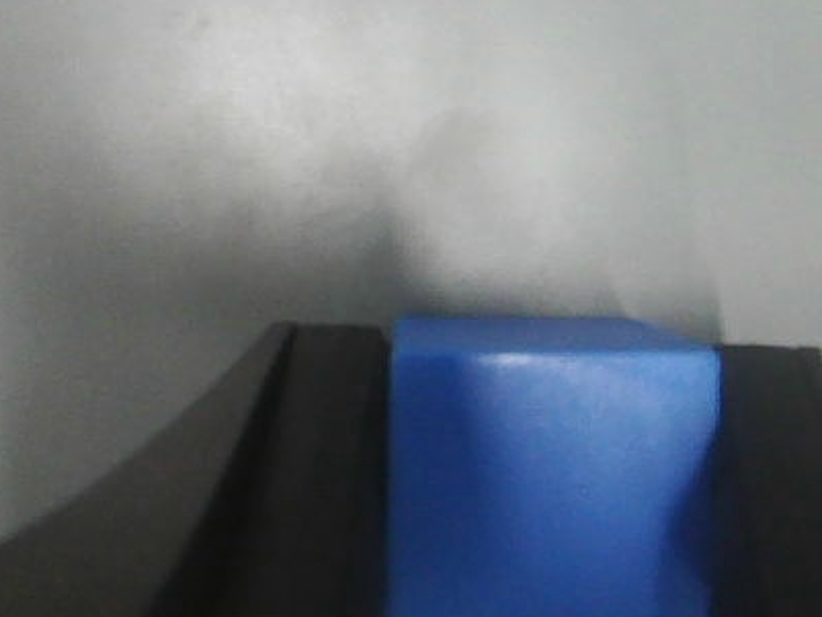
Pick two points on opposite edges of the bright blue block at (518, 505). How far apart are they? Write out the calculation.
Physical size ~ 3.2 cm
Edges: (390, 502), (707, 510)
Size in the image = sqrt((707 - 390)**2 + (510 - 502)**2) = 317 px
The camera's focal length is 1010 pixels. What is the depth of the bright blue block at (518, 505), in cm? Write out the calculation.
Depth = focal length * physical size / size in the image = 1010 * 3.2 / 317 = 10.2 cm
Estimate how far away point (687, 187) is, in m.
0.153
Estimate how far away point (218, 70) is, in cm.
14.0
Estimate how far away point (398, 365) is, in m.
0.101
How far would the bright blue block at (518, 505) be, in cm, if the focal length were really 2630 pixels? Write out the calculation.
Depth = focal length * physical size / size in the image = 2630 * 3.2 / 317 = 26.5 cm
